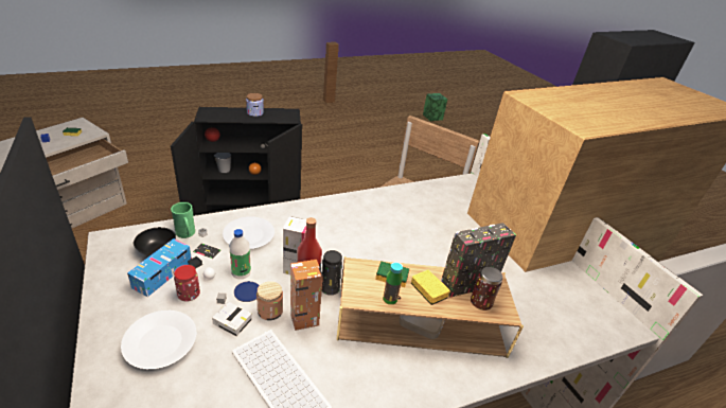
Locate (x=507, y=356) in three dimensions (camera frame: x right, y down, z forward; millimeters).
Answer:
(420, 448, 1327)

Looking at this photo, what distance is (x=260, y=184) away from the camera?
8.708 ft

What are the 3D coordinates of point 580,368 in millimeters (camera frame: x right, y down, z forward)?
(638, 485, 1350)

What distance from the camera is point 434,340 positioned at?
134.2 centimetres

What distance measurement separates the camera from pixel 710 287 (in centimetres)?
188.5

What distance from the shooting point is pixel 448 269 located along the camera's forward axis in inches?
50.81

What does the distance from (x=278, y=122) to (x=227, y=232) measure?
81.9cm

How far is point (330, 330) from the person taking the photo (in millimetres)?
1336

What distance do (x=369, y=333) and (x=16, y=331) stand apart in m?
0.90

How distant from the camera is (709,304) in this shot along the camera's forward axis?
200.4cm

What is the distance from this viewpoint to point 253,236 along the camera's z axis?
1640 millimetres

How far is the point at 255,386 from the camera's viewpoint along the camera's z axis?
1.14 meters

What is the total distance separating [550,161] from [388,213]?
2.142ft

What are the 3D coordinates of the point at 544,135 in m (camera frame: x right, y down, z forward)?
(0.580, -0.221, 1.478)

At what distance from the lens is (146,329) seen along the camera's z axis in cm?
125.0

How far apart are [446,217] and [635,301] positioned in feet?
2.31

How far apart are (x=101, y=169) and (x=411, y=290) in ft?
6.74

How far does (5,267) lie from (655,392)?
2647mm
